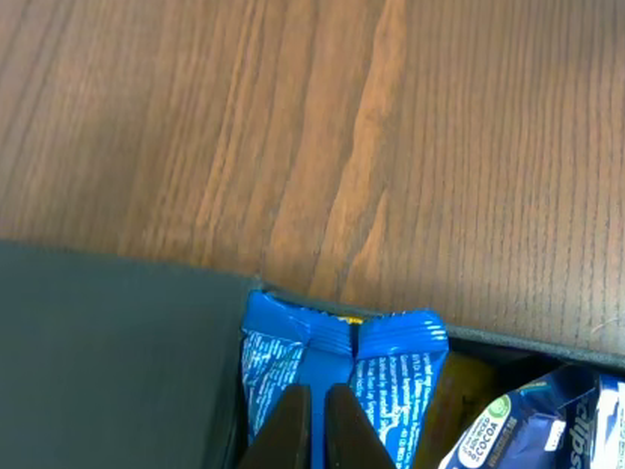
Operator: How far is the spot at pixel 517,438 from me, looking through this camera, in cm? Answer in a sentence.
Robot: The spot at pixel 517,438 appears at a camera distance of 15 centimeters.
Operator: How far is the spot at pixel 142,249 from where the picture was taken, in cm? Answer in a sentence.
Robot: Looking through the camera, the spot at pixel 142,249 is about 24 centimeters away.
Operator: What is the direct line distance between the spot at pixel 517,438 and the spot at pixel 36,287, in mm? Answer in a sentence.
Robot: The 3D distance between the spot at pixel 517,438 and the spot at pixel 36,287 comes to 224 millimeters.
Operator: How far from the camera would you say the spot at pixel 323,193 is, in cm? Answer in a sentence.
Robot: The spot at pixel 323,193 appears at a camera distance of 24 centimeters.
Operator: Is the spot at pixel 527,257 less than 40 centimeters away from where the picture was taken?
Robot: Yes
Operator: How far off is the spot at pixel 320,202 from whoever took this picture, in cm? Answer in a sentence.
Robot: In this image, the depth of the spot at pixel 320,202 is roughly 23 centimeters.
